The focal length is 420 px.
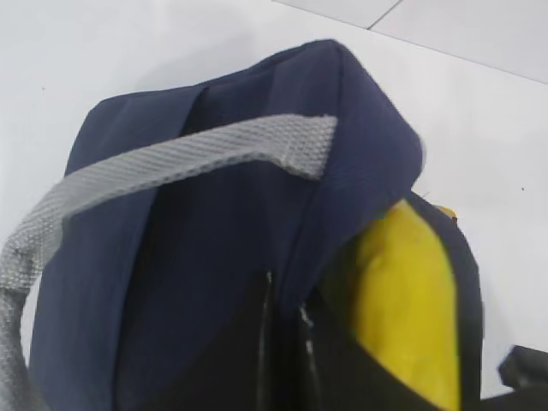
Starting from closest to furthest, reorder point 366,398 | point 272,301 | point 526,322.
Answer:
point 366,398, point 272,301, point 526,322

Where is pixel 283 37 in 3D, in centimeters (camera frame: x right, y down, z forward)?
(0.9, -14.9, 40.9)

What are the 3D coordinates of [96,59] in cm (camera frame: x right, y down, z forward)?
(-12.9, -9.6, 30.9)

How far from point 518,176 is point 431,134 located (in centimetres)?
16.2

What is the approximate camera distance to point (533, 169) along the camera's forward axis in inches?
22.77

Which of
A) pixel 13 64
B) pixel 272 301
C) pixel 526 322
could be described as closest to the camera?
pixel 272 301

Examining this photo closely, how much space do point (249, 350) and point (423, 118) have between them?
1.518 ft

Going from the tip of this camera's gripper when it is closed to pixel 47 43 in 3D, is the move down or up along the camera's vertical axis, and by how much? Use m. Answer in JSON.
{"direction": "up", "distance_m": 0.138}

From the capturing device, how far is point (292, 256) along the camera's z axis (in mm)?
99

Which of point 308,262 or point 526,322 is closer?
point 308,262

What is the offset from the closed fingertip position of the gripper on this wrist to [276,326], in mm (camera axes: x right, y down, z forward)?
(-2, -4, -21)

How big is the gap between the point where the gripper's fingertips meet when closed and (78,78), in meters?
0.255

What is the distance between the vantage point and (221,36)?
1.221ft

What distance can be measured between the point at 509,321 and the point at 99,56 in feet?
1.646

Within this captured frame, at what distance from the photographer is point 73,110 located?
29.2 centimetres

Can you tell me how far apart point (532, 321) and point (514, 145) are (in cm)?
22.6

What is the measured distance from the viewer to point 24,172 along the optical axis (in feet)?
0.871

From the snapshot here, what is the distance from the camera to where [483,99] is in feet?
1.829

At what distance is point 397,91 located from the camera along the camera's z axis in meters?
0.479

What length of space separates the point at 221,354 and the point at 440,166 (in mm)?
462

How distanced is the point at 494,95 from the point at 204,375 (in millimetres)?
610

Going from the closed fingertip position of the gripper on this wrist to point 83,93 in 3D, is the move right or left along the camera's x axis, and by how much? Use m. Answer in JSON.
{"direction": "left", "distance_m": 0.137}

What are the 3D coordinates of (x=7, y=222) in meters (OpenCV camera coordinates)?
(-0.160, 0.018, 0.255)

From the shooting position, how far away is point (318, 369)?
0.236ft

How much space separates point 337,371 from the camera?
0.235ft

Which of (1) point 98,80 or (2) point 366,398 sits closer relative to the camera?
(2) point 366,398

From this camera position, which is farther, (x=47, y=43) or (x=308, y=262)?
(x=47, y=43)
